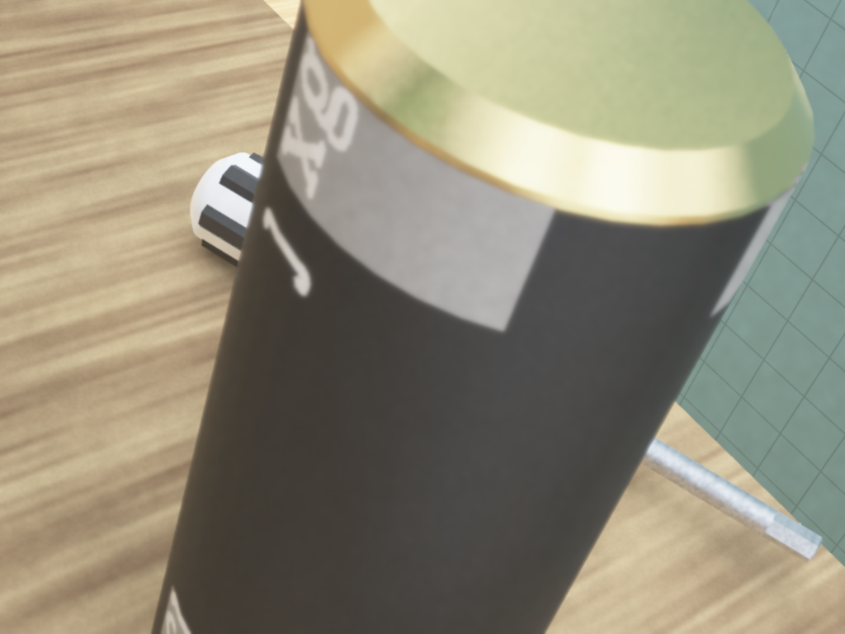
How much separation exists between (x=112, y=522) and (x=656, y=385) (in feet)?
0.427

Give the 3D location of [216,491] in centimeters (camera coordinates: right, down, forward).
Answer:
(-2.5, 2.1, 16.7)

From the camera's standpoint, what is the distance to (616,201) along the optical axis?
121 millimetres

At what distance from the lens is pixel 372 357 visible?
0.137 meters

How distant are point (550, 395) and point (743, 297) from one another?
54.6 cm

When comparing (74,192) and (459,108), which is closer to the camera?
(459,108)

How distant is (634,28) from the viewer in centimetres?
13.7

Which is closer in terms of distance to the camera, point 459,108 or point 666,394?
point 459,108

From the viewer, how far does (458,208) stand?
0.403 feet

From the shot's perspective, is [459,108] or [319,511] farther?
[319,511]

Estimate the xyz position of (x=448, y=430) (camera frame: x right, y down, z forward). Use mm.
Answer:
(3, 11, 139)

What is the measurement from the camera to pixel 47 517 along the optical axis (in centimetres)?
24.0

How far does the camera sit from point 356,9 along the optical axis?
0.419 feet

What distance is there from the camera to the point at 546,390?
0.135 m

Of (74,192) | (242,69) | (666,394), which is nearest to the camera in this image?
(666,394)

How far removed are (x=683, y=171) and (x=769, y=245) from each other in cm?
53.9

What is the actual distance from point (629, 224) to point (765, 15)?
522mm

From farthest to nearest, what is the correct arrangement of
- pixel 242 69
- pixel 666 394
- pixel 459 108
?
pixel 242 69
pixel 666 394
pixel 459 108

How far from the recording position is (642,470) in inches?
11.31

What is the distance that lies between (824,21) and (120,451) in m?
0.430

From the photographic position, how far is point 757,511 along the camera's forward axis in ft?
0.878

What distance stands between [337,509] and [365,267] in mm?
32

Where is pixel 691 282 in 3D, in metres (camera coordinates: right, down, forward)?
(0.025, -0.003, 0.131)
